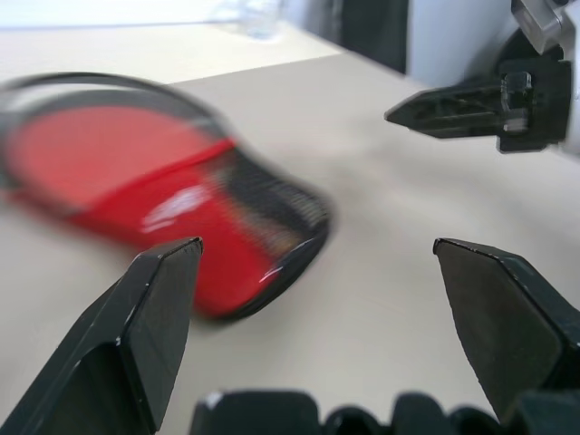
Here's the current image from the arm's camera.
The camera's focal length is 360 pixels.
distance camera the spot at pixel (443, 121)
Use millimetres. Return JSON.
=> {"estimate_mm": 242}
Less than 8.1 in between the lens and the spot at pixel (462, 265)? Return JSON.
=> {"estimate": true}
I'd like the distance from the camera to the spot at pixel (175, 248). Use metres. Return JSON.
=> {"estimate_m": 0.087}
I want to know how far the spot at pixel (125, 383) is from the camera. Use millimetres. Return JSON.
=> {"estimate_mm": 61}
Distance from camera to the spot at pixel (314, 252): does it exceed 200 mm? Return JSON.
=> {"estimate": true}
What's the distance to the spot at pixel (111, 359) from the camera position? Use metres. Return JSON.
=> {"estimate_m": 0.058}
